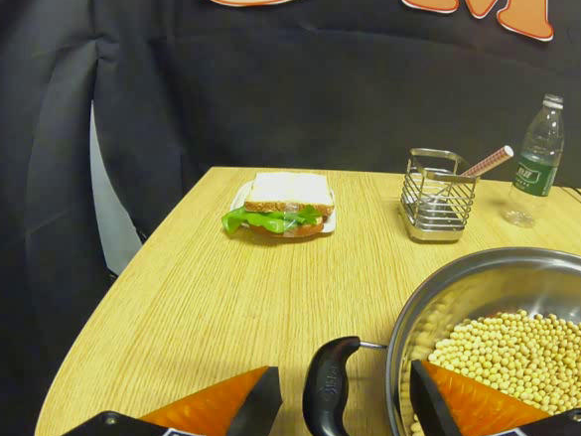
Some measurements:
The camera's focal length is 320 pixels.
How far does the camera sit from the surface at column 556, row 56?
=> 17.3 inches.
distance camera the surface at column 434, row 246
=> 14.7 inches.
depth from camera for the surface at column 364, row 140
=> 26.2 inches.
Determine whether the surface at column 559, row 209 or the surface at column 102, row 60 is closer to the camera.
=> The surface at column 559, row 209.
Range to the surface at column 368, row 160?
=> 27.2 inches.
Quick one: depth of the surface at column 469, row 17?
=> 17.9 inches.
